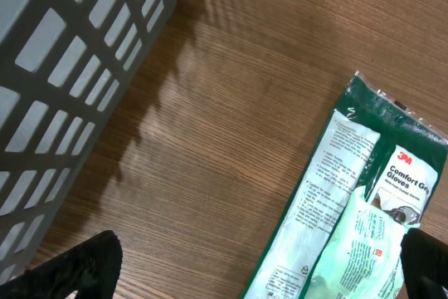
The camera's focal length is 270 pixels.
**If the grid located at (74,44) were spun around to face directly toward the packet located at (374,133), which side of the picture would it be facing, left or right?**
Right

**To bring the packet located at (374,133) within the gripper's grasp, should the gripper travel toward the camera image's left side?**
No

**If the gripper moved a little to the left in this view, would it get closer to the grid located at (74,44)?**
Yes

